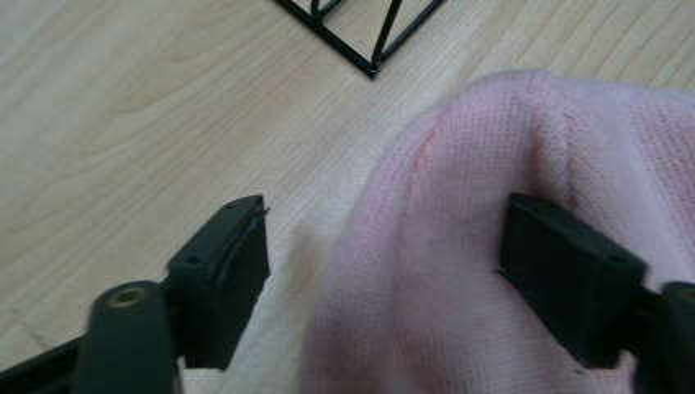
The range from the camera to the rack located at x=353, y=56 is 14 cm.
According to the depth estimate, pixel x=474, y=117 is 11 cm from the camera.
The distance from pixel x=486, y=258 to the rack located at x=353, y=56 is 9 cm.
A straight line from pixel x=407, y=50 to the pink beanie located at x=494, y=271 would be 9 cm long.
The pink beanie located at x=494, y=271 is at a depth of 10 cm.
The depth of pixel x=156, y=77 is 15 cm.
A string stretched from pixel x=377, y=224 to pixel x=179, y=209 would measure 8 cm.
